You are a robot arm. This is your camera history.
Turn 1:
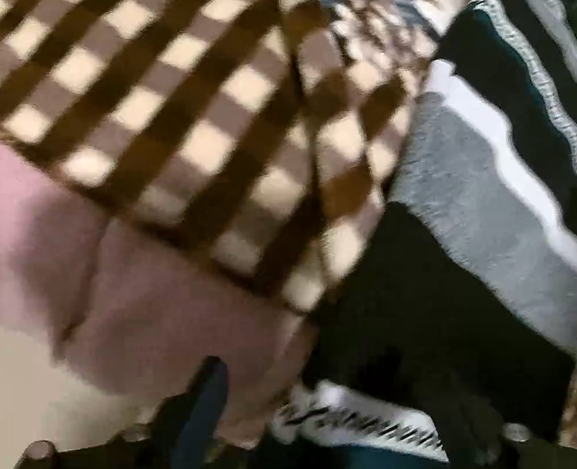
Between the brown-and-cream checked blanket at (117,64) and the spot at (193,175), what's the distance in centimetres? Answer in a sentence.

It comes to 5.8 cm.

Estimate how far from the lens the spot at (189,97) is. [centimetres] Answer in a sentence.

The depth is 13.0 cm.

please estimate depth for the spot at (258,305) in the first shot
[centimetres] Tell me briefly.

Roughly 14.3 cm.

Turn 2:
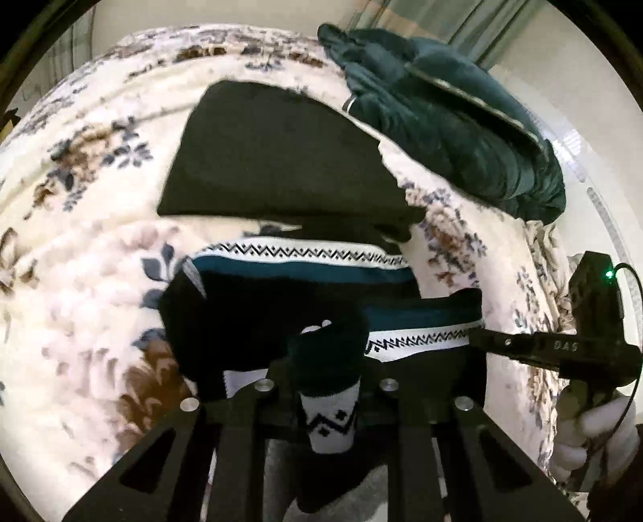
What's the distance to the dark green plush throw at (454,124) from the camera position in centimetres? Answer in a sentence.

The dark green plush throw at (454,124) sits about 39.4 cm away.

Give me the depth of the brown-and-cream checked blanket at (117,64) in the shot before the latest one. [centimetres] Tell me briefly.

12.0 cm, roughly.

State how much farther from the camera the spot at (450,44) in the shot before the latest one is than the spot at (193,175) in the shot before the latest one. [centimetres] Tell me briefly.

Estimated 5.4 cm.

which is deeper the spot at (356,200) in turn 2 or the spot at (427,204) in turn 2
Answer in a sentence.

I think the spot at (427,204) in turn 2.

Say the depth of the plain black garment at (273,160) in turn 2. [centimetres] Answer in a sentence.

The plain black garment at (273,160) in turn 2 sits about 24.7 cm away.

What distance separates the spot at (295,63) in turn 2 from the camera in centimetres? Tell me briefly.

Depth: 46.4 cm.

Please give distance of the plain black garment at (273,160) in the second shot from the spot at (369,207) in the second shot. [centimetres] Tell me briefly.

Approximately 11.8 cm.

